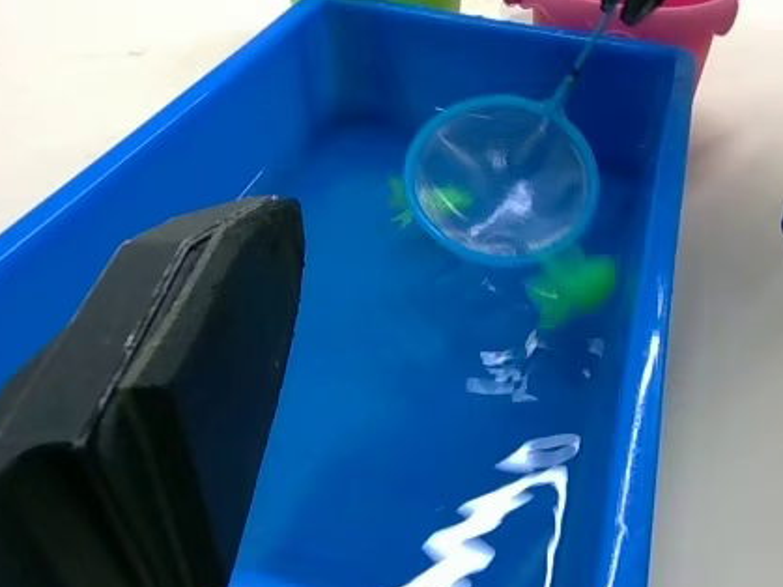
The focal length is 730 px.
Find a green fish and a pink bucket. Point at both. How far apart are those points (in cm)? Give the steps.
Green fish: at (576, 283), depth ~ 27.9 cm
Pink bucket: at (692, 25), depth ~ 29.2 cm
Difference across the image ~ 11.4 cm
Depth difference = 29.2 - 27.9 = 1.3 cm
Straight-line distance = sqrt(difference across the image**2 + depth difference**2) = sqrt(11.4**2 + 1.3**2) = 11.5 cm
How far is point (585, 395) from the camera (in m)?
0.250
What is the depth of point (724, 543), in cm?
21.9
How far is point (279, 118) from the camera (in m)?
0.335
